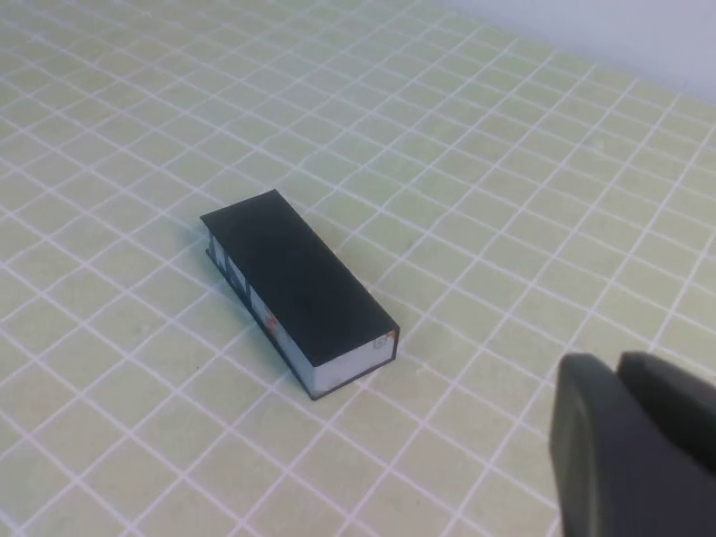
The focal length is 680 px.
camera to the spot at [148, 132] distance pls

Estimated at 25 in.

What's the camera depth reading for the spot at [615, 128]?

It's 27 in away.

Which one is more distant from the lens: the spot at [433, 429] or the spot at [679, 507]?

the spot at [433, 429]

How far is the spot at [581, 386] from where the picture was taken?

Depth: 4 in.

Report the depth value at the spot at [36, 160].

Depth: 24 in.

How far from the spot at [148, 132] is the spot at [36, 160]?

~4 in

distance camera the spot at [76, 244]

The depth is 21 in.

